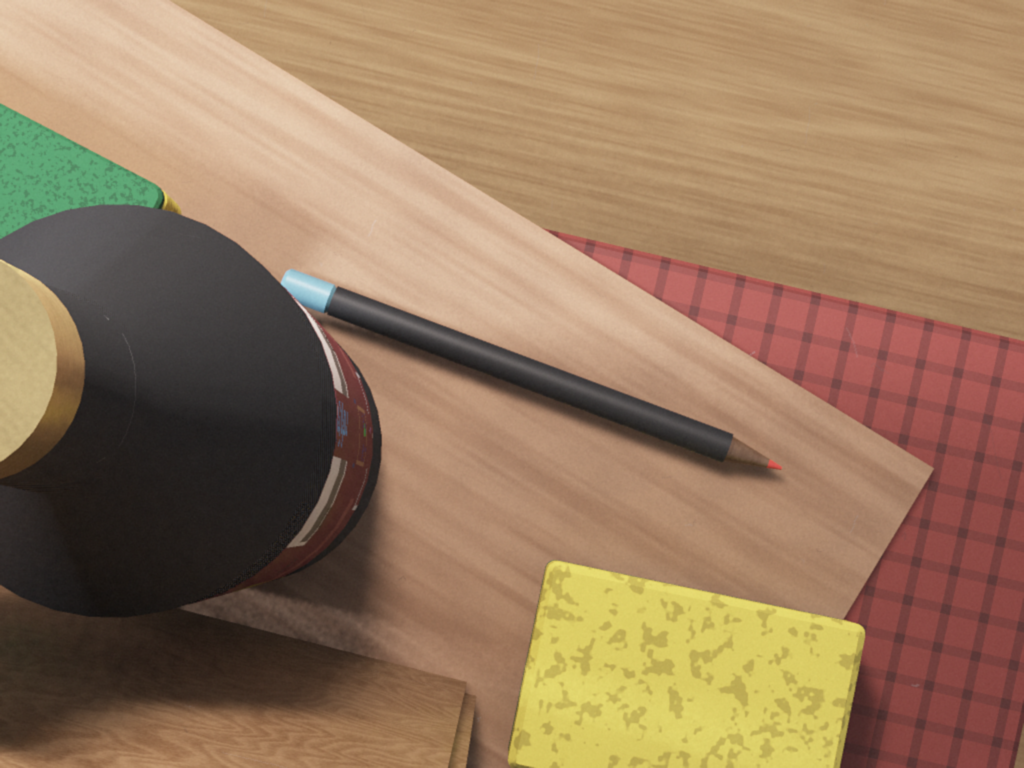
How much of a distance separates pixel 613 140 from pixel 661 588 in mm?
888

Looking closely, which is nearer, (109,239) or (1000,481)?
(109,239)

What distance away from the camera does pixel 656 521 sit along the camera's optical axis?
55.4 cm

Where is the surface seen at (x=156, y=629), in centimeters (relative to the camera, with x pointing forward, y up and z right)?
(47.9, -5.8, -8.4)

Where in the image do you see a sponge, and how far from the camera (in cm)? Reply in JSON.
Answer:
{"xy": [679, 678], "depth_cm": 52.6}

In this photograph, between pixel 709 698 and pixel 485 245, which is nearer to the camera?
pixel 709 698

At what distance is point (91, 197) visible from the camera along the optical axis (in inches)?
20.68

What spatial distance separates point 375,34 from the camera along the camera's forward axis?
139.1cm

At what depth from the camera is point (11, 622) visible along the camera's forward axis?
418 millimetres

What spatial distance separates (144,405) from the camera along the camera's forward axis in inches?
12.36

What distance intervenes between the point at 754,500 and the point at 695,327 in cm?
5.0

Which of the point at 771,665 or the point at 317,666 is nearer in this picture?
the point at 317,666

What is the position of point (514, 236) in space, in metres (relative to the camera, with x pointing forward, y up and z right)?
(0.559, 0.041, 0.001)

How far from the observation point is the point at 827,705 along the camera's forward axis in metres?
0.525

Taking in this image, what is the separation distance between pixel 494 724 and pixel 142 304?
252mm

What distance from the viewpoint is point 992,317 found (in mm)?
1380

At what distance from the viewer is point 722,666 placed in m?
0.526

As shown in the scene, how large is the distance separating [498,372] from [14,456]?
29.8cm
